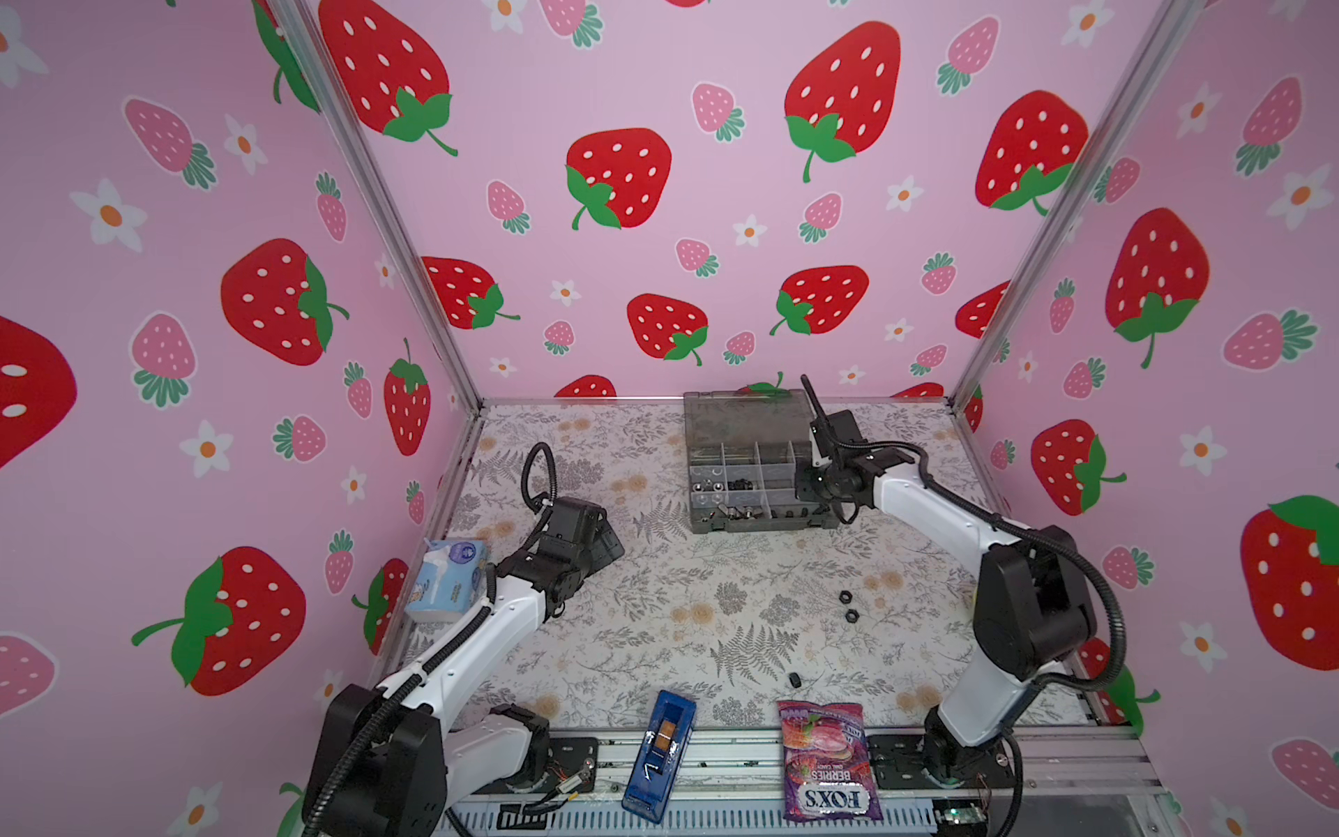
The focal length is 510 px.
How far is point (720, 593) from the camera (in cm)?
92.9
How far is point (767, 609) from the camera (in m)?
0.911
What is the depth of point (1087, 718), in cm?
81.6
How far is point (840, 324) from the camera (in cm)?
111.1
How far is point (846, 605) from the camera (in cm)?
91.6
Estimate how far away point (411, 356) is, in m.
1.006
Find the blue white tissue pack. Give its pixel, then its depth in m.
(444, 584), 0.867 m
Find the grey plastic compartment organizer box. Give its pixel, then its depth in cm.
(723, 432), 117.0 cm
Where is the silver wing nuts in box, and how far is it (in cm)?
(734, 514), 102.0 cm
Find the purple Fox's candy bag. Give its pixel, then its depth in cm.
(825, 761), 73.5 cm
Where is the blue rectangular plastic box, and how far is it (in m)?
(667, 734), 0.716 m
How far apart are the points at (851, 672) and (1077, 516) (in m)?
0.480
